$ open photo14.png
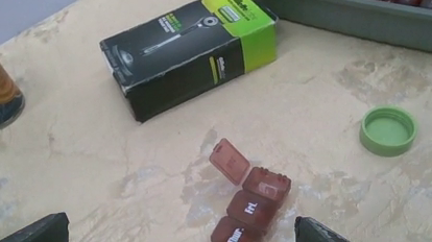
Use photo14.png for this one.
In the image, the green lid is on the right.
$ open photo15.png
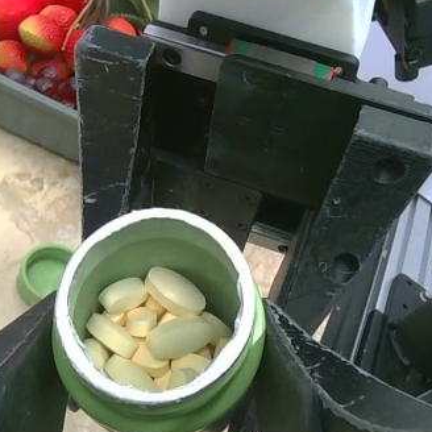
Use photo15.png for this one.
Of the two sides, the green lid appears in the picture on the left.
